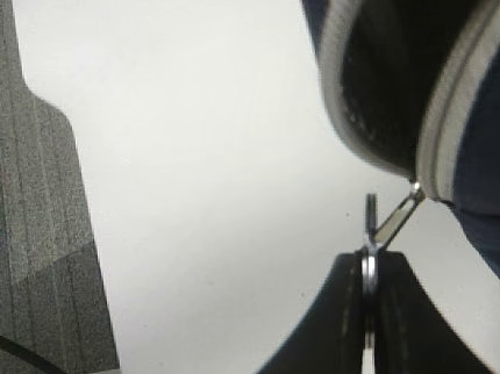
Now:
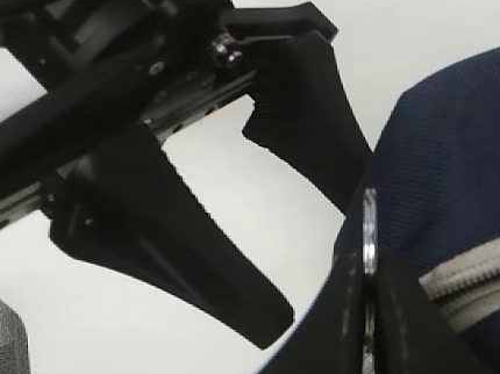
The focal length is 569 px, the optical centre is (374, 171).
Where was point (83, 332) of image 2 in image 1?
[141, 113]
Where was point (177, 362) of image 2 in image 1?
[253, 132]
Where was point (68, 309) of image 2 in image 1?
[121, 91]
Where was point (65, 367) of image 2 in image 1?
[125, 150]
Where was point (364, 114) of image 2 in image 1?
out of view
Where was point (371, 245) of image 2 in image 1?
moved
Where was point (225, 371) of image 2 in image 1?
[312, 135]
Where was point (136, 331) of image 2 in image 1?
[201, 104]
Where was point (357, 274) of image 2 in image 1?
on the gripper
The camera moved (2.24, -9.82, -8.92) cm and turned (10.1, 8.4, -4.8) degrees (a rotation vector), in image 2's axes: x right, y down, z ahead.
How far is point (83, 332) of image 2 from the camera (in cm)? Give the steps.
Match in image 1: (141, 113)
Lens distortion: small
Corrected for the turn = (141, 113) rotated by (-10.1, -8.4, 4.8) degrees = (40, 189)
Disparity in y = 189 − 332 = -143 px
Pixels from centre = 189 − 171 = 18 px
Depth = (focal length × move down − pixels from centre × move ahead) ÷ disparity = (569 × (-9.82) − 18 × (-8.92)) ÷ (-143) = (-5587.58 − (-160.56)) ÷ (-143) = -5427.02 ÷ (-143) = 38.0 cm
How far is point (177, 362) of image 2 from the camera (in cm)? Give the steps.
Match in image 1: (253, 132)
Lens distortion: small
Corrected for the turn = (253, 132) rotated by (-10.1, -8.4, 4.8) degrees = (162, 219)
Disparity in y = 219 − 362 = -143 px
Pixels from centre = 219 − 171 = 48 px
Depth = (focal length × move down − pixels from centre × move ahead) ÷ disparity = (569 × (-9.82) − 48 × (-8.92)) ÷ (-143) = (-5587.58 − (-428.16)) ÷ (-143) = -5159.42 ÷ (-143) = 36.1 cm
